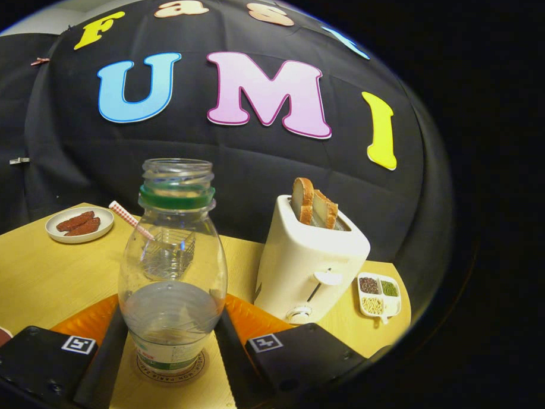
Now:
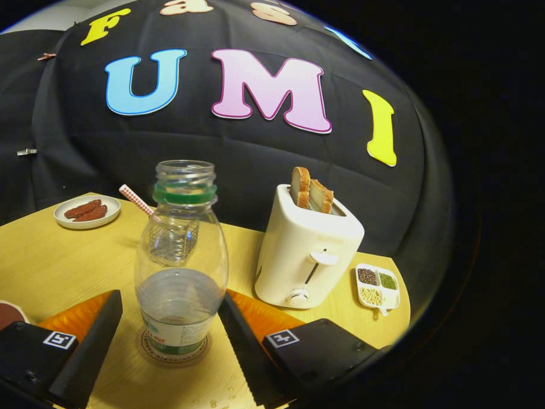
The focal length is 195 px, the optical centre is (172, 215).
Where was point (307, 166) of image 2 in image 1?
[308, 175]
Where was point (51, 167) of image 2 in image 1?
[44, 177]
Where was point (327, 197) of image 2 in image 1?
[331, 210]
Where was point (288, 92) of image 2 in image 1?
[286, 96]
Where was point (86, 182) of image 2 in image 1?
[79, 192]
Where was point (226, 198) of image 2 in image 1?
[225, 208]
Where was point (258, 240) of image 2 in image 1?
[258, 253]
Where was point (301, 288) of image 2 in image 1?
[302, 305]
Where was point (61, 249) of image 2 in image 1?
[53, 264]
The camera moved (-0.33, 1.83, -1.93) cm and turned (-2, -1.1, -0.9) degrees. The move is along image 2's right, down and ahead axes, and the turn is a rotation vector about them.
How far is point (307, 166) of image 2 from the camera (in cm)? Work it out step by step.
In image 1: (308, 175)
Lens distortion: too large to triangulate
Depth ~ 43.3 cm
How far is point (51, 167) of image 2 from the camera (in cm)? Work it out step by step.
In image 1: (44, 177)
Lens distortion: too large to triangulate
Depth ~ 88.4 cm
